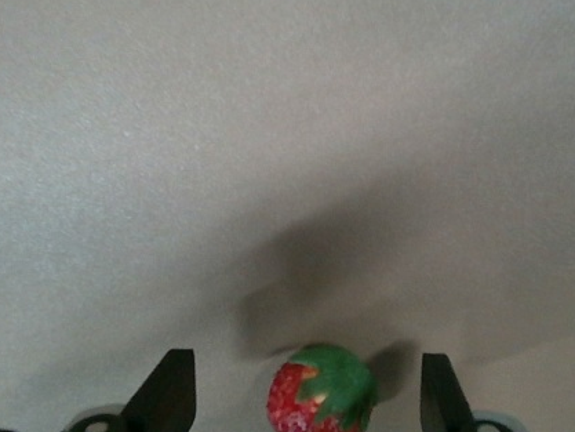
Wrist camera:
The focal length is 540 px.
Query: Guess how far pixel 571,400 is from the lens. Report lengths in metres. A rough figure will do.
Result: 0.16 m.
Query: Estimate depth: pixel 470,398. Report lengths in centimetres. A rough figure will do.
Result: 17 cm.
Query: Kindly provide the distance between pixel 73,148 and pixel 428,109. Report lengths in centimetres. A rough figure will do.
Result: 10 cm.
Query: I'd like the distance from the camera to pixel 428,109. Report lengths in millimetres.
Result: 146 mm.
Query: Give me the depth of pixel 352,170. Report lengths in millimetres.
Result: 154 mm.
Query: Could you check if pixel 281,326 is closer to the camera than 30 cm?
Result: Yes.
